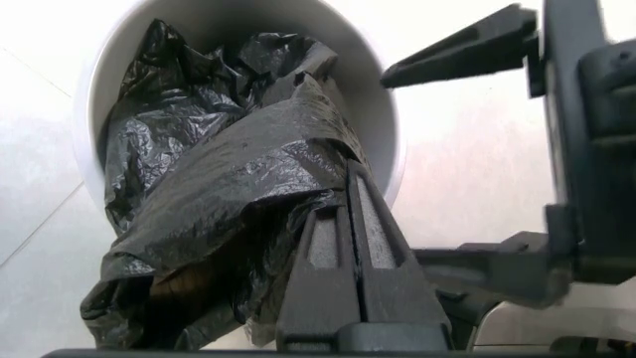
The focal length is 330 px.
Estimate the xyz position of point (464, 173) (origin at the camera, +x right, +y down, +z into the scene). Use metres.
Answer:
(0.259, -0.012, 0.559)

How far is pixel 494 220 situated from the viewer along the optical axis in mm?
573

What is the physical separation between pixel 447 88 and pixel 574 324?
0.394 m

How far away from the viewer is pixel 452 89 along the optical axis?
561mm

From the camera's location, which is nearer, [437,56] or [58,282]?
[437,56]

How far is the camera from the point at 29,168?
389 millimetres

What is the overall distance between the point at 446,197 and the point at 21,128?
604 millimetres

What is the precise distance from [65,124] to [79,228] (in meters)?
0.131

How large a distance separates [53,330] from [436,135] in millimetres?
594

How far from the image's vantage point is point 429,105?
54.4 centimetres

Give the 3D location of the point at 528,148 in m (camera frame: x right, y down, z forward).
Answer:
(0.402, -0.060, 0.606)

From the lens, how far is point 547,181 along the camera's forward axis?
2.032 ft

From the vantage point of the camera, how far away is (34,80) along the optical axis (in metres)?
0.397

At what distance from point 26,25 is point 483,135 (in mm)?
685

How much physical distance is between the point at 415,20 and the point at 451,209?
0.325 meters

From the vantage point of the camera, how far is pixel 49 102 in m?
0.400

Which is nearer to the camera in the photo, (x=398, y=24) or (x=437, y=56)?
(x=437, y=56)

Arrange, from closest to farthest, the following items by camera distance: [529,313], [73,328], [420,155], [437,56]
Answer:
1. [437,56]
2. [529,313]
3. [73,328]
4. [420,155]

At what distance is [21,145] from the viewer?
15.28 inches

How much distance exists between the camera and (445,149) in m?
0.550

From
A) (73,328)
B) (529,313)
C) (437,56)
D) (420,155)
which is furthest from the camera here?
(420,155)

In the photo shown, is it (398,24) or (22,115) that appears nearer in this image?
(22,115)

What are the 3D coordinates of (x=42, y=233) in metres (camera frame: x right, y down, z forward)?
(-0.325, 0.063, 0.386)
